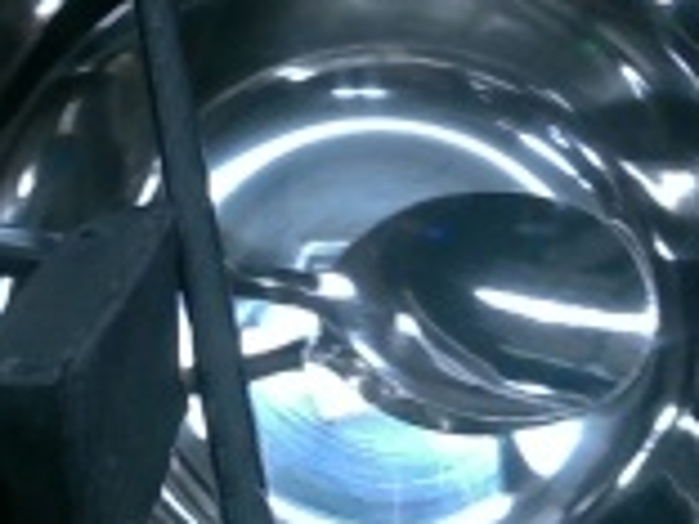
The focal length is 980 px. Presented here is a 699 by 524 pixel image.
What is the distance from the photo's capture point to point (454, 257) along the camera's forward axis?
0.485 ft

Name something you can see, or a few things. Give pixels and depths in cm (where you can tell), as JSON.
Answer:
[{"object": "metal spoon", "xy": [508, 306], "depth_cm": 14.6}, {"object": "thin black rod", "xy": [159, 20]}]

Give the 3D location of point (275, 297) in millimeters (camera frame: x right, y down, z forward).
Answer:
(-11, 5, 151)

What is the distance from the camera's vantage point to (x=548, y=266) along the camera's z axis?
0.149 m

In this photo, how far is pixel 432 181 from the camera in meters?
0.159

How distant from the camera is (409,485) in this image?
0.145 m

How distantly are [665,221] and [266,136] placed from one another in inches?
2.54

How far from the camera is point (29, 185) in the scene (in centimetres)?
13.5

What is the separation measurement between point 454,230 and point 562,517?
0.045 m

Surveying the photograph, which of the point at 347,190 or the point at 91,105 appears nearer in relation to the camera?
the point at 91,105

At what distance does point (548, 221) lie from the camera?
152 millimetres

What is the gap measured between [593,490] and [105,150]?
85 millimetres

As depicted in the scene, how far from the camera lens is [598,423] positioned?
5.74 inches

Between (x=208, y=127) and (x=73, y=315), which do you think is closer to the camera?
(x=73, y=315)

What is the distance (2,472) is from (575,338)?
98 mm

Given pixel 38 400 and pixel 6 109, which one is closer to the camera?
pixel 38 400

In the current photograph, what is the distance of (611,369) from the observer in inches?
5.72

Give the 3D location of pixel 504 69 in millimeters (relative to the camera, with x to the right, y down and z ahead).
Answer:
(25, -31, 157)
